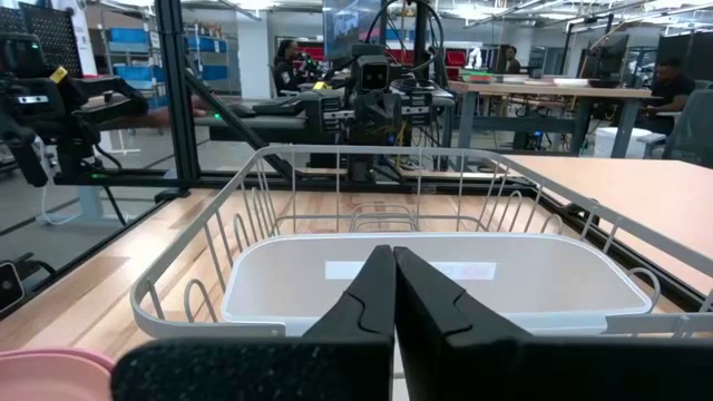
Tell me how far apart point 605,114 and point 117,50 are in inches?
153.62

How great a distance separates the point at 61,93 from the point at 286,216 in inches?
21.43

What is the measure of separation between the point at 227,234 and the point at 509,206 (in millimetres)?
501

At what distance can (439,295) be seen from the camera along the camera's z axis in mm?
73

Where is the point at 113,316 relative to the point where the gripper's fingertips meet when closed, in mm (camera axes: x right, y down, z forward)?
(-253, 93, 239)

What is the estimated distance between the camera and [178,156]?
0.73 meters

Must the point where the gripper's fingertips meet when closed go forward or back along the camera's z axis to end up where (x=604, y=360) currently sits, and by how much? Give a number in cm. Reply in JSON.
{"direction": "back", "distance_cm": 7.4}

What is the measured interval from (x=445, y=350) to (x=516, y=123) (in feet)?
11.22

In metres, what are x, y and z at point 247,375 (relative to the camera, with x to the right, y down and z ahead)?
(-0.012, 0.017, 0.036)

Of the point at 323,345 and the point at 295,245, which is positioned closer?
the point at 323,345

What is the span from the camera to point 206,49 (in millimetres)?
4135

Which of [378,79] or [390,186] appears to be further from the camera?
[390,186]

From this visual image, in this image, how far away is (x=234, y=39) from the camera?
13.832ft

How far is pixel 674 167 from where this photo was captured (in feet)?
3.42

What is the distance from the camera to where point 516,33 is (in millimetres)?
4347

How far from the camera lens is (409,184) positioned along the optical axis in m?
0.75

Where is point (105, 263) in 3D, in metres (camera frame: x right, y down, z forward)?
(-0.317, 0.075, 0.441)

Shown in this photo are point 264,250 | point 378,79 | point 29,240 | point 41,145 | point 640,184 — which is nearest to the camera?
point 264,250

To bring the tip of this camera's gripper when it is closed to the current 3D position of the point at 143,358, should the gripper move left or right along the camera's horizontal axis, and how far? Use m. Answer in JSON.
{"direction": "left", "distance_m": 0.032}

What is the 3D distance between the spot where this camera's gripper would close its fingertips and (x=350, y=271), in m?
0.13

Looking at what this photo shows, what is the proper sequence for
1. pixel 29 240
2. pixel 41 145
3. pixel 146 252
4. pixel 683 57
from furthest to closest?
pixel 683 57 > pixel 29 240 > pixel 41 145 > pixel 146 252

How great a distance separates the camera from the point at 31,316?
0.34m

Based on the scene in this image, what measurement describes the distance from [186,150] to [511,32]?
464.1cm

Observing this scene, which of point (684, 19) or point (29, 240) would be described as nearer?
point (29, 240)

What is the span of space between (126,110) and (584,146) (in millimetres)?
3510

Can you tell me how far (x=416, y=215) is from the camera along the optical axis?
0.61m

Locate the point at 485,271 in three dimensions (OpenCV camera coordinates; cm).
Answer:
(8.6, 4.8, 25.1)
